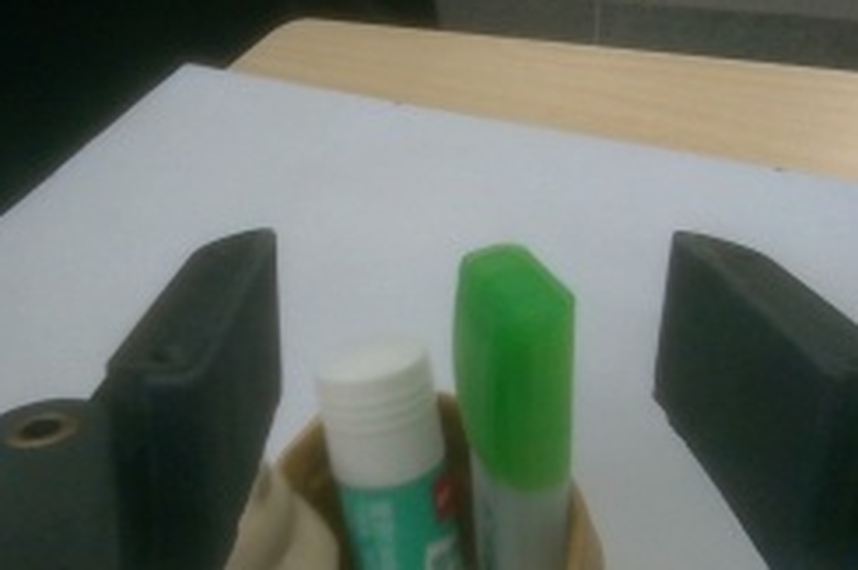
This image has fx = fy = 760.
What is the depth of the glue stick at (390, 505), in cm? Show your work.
True span ≈ 2.3 cm
Endpoints: (346, 514), (449, 495)
Apparent span = √((449 - 346)² + (514 - 495)²) = 105 px
Distance = focal length · true span / apparent span = 760 · 2.3 / 105 = 16.6 cm
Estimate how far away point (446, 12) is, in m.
1.967
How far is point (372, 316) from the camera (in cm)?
31.4
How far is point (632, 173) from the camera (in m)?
0.330
